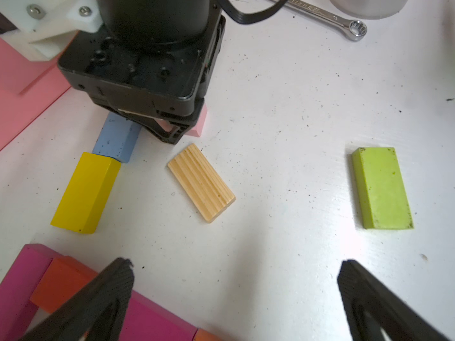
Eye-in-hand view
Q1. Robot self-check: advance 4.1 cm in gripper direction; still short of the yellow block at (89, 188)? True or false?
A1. true

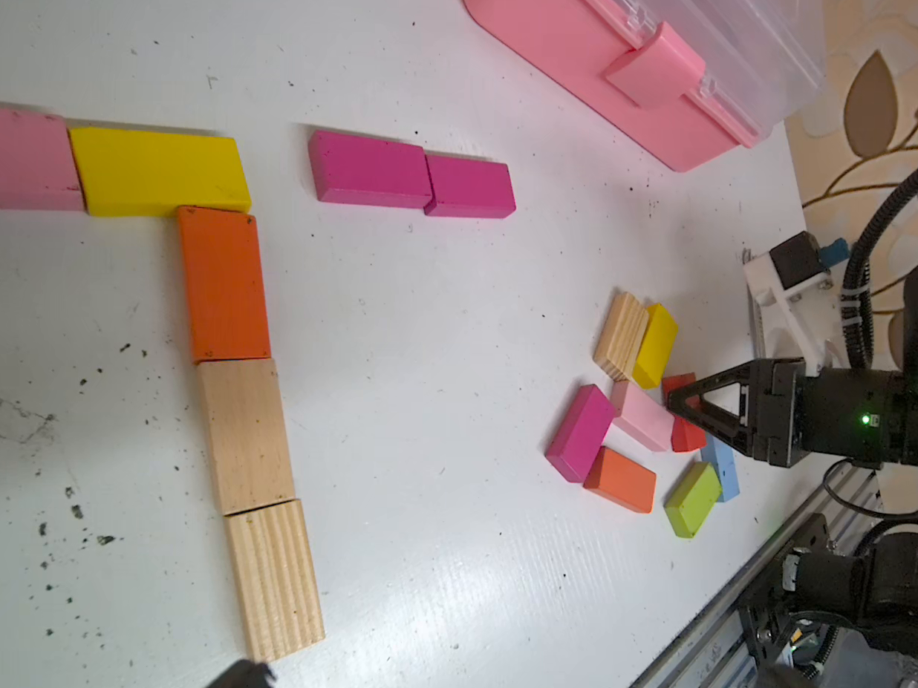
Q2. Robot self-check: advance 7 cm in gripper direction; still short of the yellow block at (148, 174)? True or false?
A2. true

